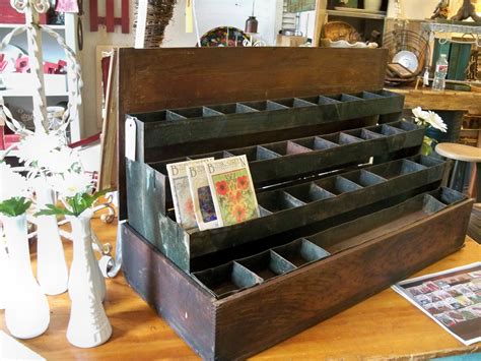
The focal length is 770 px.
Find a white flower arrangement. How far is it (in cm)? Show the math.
Position in the image: (47, 155)
Edges: (18, 146), (79, 163)
Size in pixels = √((79 − 18)² + (163 − 146)²) = 63 px
Physical size ≈ 10.9 cm
Distance = focal length × physical size ÷ size in pixels = 770 × 10.9 ÷ 63 = 133.2 cm
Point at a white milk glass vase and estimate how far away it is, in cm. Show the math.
Position in the image: (85, 289)
Edges: (81, 214), (89, 347)
Size in pixels = √((89 − 81)² + (347 − 214)²) = 133 px
Physical size ≈ 23.2 cm
Distance = focal length × physical size ÷ size in pixels = 770 × 23.2 ÷ 133 = 134.3 cm
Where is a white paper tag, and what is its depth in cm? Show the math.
Position in the image: (130, 138)
Edges: (130, 118), (131, 160)
Size in pixels = √((131 − 130)² + (160 − 118)²) = 42 px
Physical size ≈ 7.9 cm
Distance = focal length × physical size ÷ size in pixels = 770 × 7.9 ÷ 42 = 144.8 cm
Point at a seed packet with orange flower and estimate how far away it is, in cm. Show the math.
Position in the image: (231, 190)
Edges: (224, 159), (241, 222)
Size in pixels = √((241 − 224)² + (222 − 159)²) = 65 px
Physical size ≈ 12.0 cm
Distance = focal length × physical size ÷ size in pixels = 770 × 12.0 ÷ 65 = 142.2 cm
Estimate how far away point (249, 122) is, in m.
1.571
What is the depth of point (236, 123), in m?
1.553
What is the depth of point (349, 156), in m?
1.661
